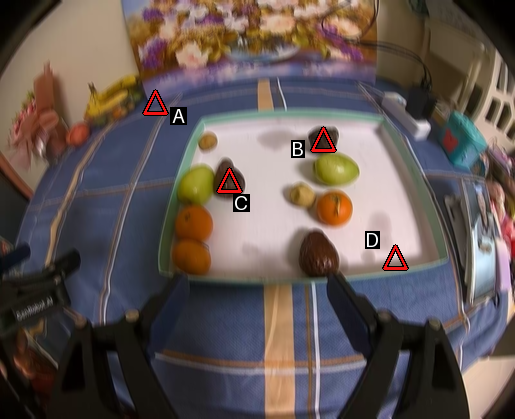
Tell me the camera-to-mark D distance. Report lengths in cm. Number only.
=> 16.7
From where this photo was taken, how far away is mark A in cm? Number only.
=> 39.9
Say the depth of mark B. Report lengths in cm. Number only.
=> 21.4
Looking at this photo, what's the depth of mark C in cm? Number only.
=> 20.0
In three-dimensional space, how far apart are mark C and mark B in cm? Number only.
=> 12.2
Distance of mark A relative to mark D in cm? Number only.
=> 58.8
